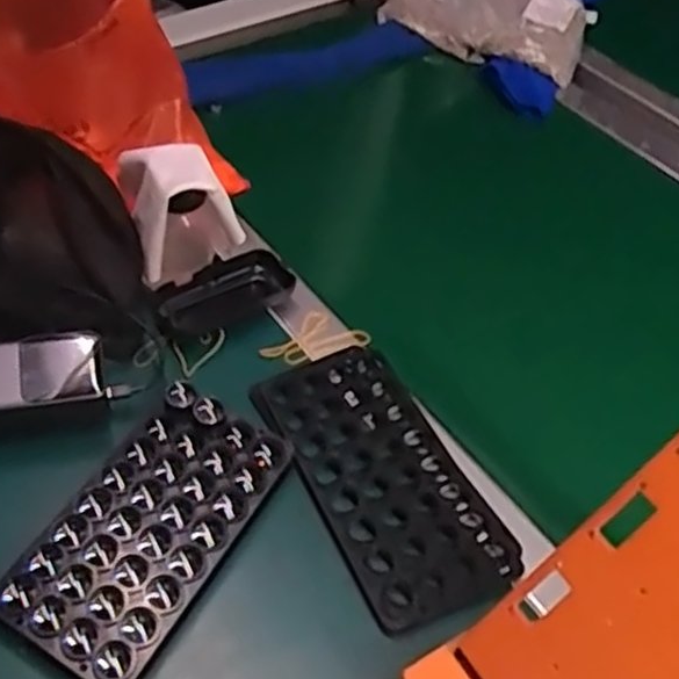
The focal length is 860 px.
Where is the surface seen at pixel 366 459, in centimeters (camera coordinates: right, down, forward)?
(1.7, 8.1, 60.0)

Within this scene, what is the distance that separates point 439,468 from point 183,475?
176 millimetres

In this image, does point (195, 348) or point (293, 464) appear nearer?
point (293, 464)

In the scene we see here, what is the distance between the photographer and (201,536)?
533mm

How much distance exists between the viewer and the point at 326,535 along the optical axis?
564 millimetres

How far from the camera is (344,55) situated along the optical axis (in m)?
0.98

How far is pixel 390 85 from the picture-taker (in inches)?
39.67

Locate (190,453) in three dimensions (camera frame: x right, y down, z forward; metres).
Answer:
(-0.101, 0.077, 0.578)

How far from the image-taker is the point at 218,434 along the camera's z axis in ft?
1.93

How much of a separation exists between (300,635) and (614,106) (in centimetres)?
67.4

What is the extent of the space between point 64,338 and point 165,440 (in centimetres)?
10.0

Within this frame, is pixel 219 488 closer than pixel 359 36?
Yes

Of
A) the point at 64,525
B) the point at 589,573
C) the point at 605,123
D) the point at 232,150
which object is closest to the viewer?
the point at 589,573

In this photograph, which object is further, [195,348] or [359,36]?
[359,36]

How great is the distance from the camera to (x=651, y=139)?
2.967 feet

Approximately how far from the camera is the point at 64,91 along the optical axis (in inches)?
28.75

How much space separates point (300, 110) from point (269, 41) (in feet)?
0.29

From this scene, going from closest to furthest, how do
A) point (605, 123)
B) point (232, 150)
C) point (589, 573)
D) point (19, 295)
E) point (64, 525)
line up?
point (589, 573) → point (64, 525) → point (19, 295) → point (605, 123) → point (232, 150)

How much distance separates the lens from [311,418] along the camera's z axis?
624 mm

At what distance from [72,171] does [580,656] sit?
19.26 inches

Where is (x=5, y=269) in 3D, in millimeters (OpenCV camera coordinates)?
(-264, -55, 649)

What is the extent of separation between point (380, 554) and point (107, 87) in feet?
1.51

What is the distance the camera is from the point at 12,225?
681 mm
